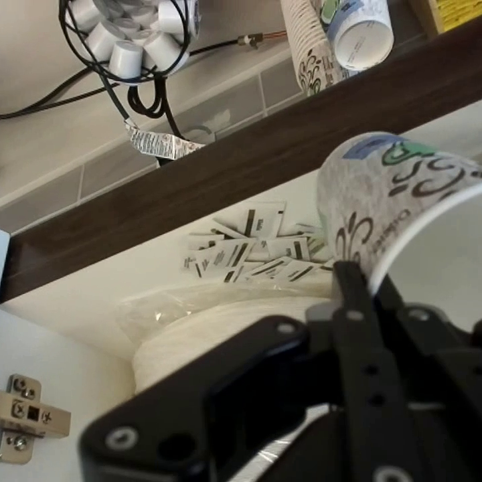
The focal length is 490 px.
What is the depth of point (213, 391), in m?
0.10
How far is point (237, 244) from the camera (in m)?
0.31
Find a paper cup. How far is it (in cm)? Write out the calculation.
Position in the image: (360, 34)
Opposite edges: (329, 40), (391, 27)
Apparent size = √((391 − 329)² + (40 − 27)²) = 63 px
Real size ≈ 6.1 cm
Distance = focal length × real size ÷ apparent size = 490 × 6.1 ÷ 63 = 47.4 cm
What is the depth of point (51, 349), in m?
0.37
